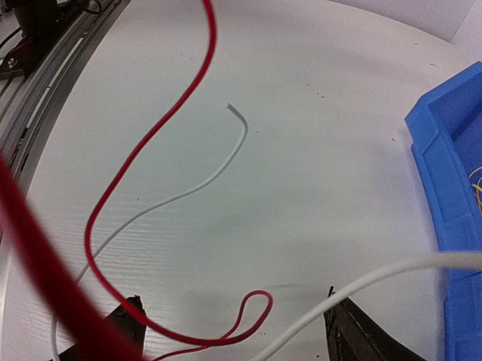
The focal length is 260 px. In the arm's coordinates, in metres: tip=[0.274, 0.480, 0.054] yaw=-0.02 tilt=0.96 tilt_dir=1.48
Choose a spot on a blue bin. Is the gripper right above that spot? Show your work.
Blue bin: pixel (454, 210)
Where the gripper would land: (226, 312)
Gap right in the picture ≈ 0.164 m
Gap up in the picture ≈ 0.047 m
Picture right, in the arm's axes = (cos(yaw), sin(yaw)) = (cos(-0.02), sin(-0.02)) = (1.000, -0.020)
Picture up, in the arm's axes = (-sin(yaw), cos(yaw)) = (0.020, 1.000)
Move = gap right × picture right + gap up × picture up = 0.164 × (1.000, -0.020) + 0.047 × (0.020, 1.000) = (0.165, 0.044) m
Goal = tip + move = (0.274, 0.480) + (0.165, 0.044) = (0.439, 0.524) m
Length of the move = √(0.165² + 0.044²) = 0.171 m
Lined up (within 0.02 m)? 0.171 ≥ 0.02, so no
